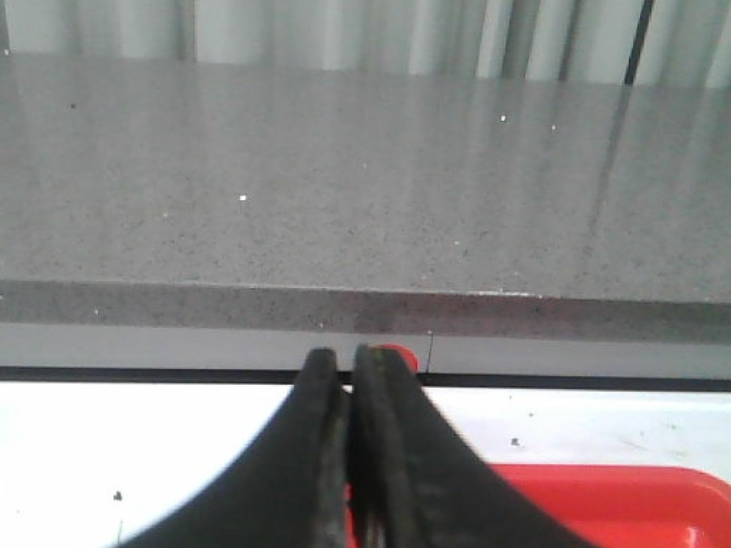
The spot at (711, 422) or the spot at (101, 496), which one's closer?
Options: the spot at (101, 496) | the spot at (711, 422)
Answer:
the spot at (101, 496)
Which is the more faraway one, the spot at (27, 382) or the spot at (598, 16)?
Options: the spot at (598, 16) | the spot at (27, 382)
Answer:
the spot at (598, 16)
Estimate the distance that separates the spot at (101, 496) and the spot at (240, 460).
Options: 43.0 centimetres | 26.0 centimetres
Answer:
43.0 centimetres
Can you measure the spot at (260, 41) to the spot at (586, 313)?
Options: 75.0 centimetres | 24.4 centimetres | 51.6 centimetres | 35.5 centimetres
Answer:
75.0 centimetres
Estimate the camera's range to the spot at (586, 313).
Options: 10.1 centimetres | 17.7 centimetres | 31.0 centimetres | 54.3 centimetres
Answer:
54.3 centimetres
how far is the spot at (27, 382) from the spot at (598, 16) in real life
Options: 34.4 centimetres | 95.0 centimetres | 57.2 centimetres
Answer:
95.0 centimetres
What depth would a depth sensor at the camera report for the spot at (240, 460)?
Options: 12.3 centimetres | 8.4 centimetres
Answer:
8.4 centimetres
